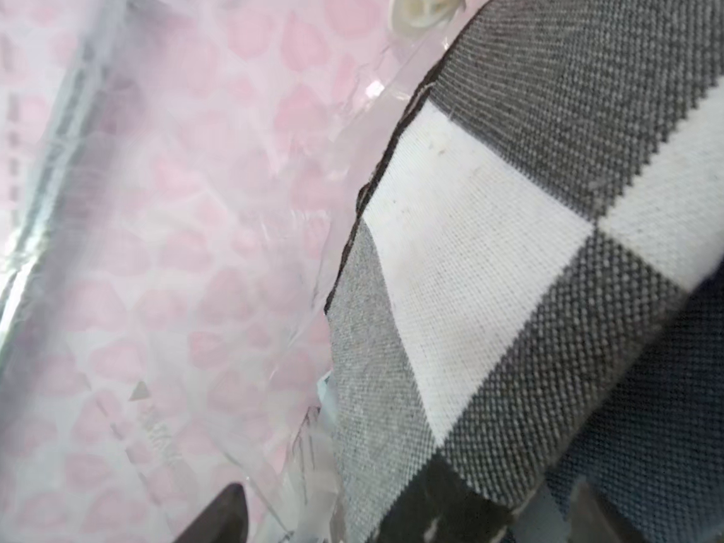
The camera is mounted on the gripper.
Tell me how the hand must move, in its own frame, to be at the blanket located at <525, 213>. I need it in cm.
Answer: 3.7 cm right, then 4.2 cm up, then 6.6 cm forward
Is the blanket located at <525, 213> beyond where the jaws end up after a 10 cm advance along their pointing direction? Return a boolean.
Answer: false
